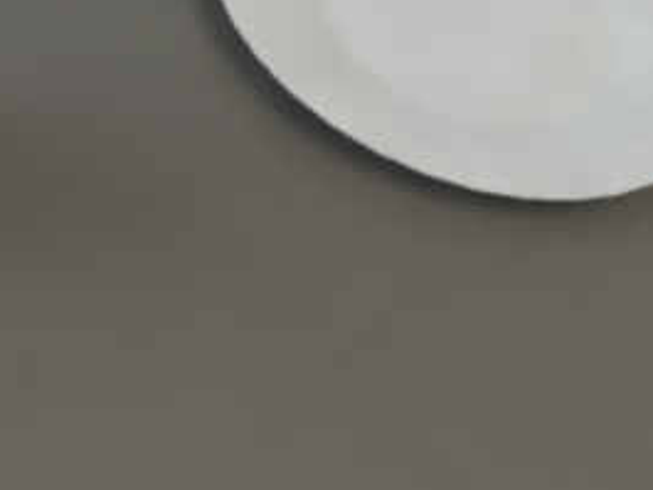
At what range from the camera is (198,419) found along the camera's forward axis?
657 millimetres

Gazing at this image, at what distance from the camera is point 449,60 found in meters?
0.827

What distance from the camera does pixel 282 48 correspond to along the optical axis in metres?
0.783

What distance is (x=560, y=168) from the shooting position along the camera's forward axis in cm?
78.6
